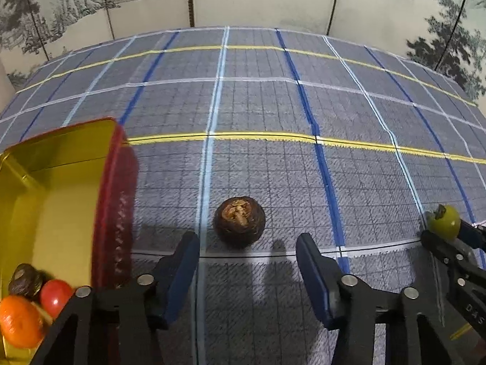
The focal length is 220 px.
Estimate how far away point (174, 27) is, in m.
0.665
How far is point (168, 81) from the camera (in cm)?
26.1
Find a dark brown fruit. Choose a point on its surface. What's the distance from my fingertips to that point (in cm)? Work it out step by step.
Where the fingertips would meet: pixel (245, 236), depth ≈ 13.1 cm
Dark brown fruit: pixel (240, 218), depth ≈ 14.0 cm
Ahead = object depth − fingertip depth = 14.0 − 13.1 = 0.9 cm
Right of the fingertips ≈ -0.3 cm
Down from the fingertips ≈ -0.9 cm
Total distance = √(ahead² + right² + down²) = √(0.9² + (-0.3)² + (-0.9)²) = 1.3 cm
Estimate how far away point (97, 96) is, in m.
0.248
